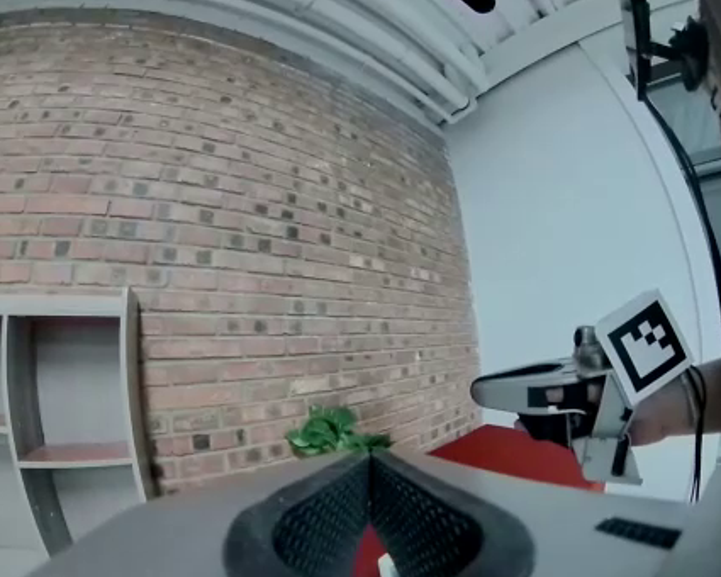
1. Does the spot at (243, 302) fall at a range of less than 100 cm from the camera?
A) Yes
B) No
A)
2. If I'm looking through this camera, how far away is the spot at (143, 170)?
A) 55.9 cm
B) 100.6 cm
A)
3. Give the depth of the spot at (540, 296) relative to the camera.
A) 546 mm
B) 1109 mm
B)
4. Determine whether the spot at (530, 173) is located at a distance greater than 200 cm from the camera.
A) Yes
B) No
B)
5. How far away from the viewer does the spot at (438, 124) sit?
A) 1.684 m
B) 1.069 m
A)
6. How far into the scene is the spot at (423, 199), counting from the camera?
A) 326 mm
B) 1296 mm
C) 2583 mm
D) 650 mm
B)
